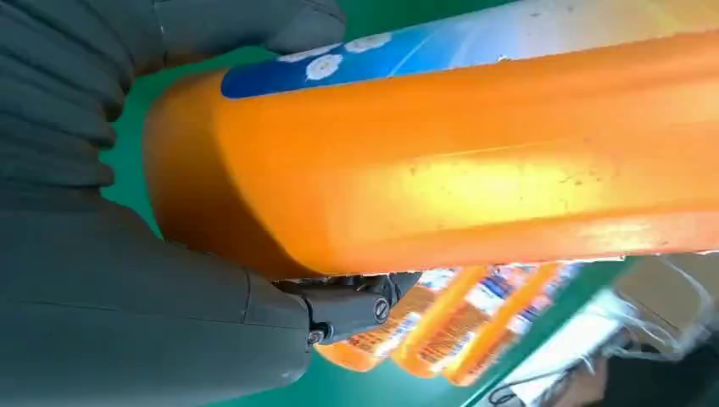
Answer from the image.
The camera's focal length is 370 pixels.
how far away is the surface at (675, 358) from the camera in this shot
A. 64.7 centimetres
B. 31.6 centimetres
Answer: A
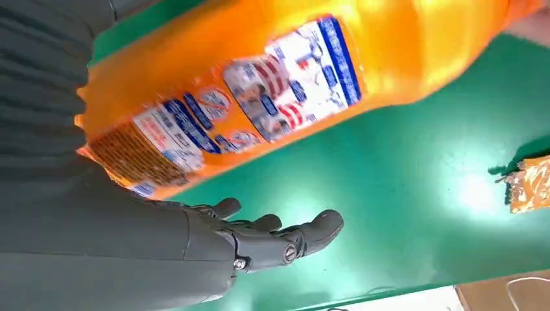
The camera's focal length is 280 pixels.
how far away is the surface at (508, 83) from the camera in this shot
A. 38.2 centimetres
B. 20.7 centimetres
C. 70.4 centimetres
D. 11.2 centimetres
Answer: B
